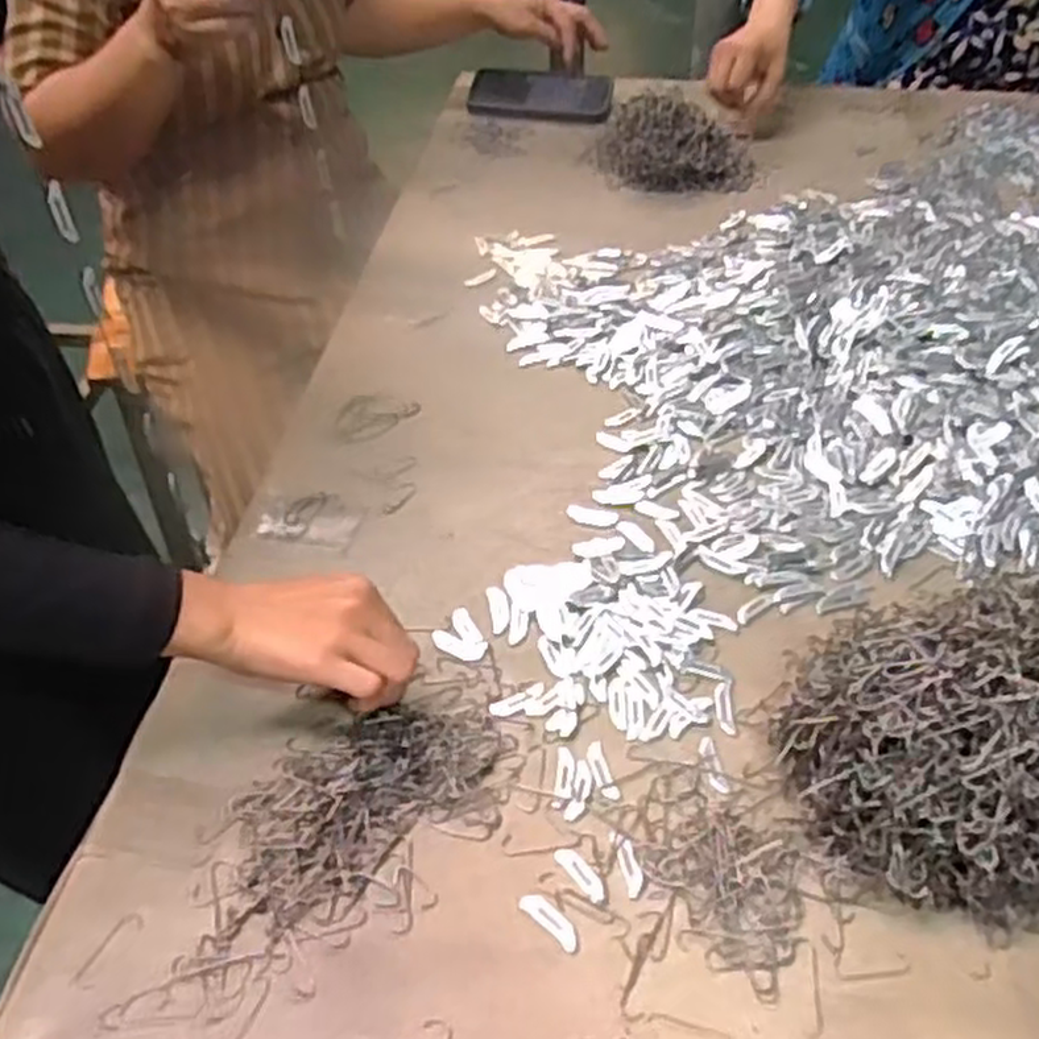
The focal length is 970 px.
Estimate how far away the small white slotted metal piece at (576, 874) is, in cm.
51.3
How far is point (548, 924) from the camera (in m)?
0.492
